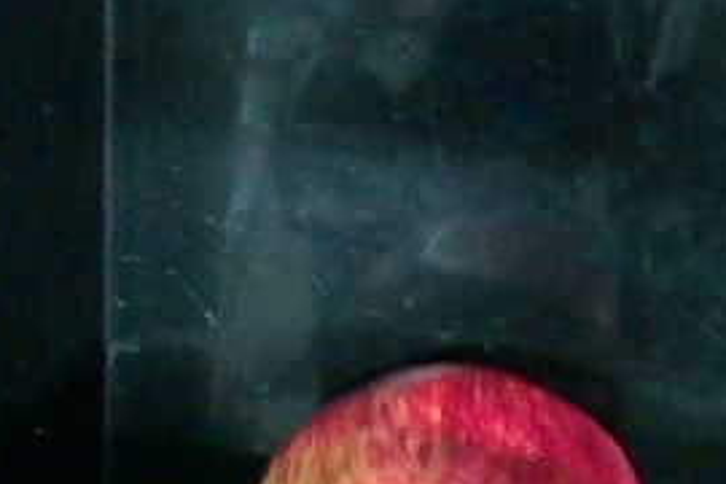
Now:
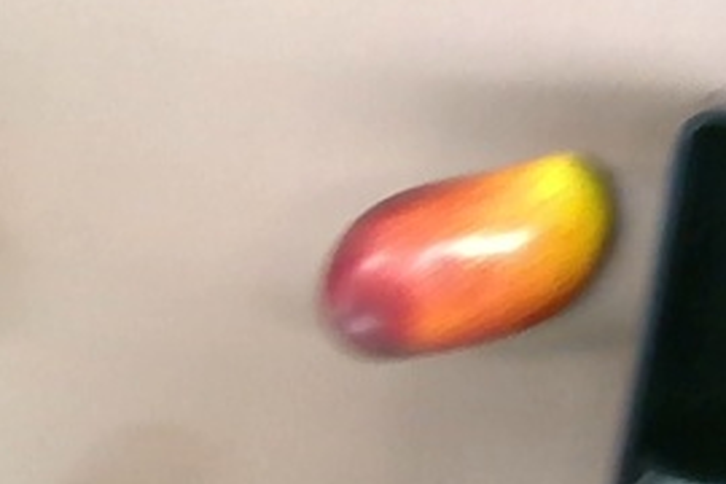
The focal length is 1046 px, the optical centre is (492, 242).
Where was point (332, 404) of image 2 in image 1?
out of view
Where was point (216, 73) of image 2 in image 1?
out of view
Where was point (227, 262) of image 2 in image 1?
out of view
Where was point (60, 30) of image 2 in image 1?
out of view
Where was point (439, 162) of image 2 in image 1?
out of view
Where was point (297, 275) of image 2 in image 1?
out of view
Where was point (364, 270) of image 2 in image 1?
out of view
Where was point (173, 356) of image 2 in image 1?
out of view
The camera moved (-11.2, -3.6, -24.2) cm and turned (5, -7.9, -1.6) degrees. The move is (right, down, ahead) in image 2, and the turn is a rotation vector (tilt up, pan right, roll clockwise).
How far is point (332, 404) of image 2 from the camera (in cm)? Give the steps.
Match in image 1: out of view, so can't triangulate
Estimated depth ≈ 47.2 cm
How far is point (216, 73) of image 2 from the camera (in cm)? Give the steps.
Match in image 1: out of view, so can't triangulate
Estimated depth ≈ 43.4 cm
